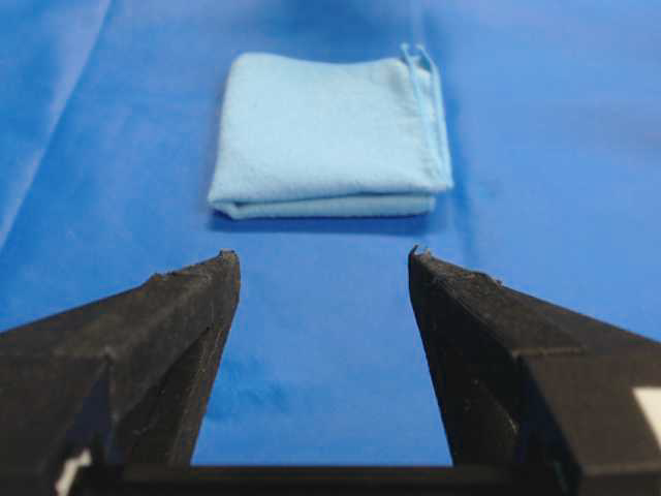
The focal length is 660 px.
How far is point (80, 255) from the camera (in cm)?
38.7
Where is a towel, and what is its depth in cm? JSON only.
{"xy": [324, 140], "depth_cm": 43.9}
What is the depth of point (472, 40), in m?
0.528
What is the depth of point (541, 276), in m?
0.370
